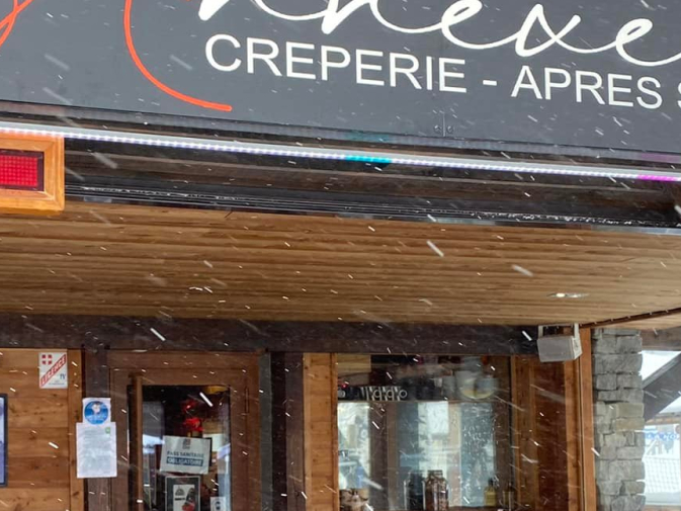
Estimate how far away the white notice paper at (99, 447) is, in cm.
648.8
